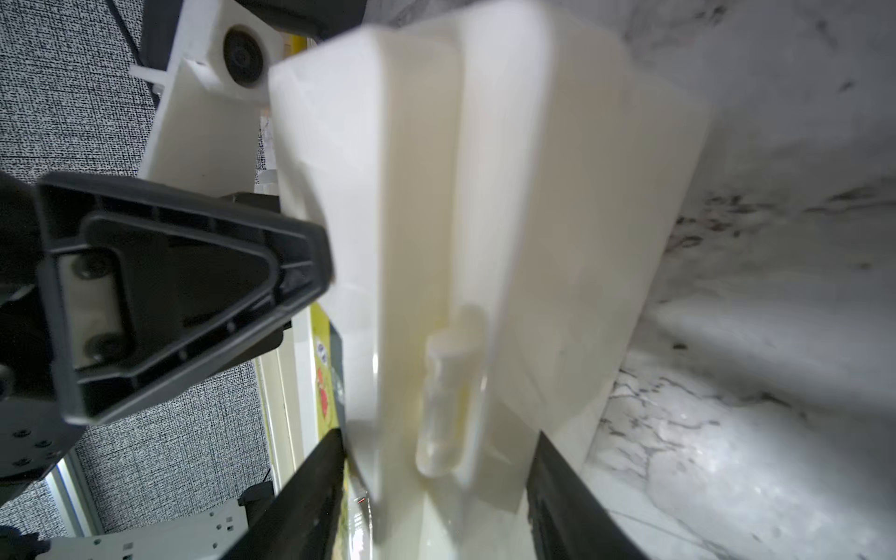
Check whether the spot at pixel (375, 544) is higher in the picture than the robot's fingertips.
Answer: nope
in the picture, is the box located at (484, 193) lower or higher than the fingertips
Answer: higher
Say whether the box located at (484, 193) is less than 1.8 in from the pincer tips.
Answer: nope
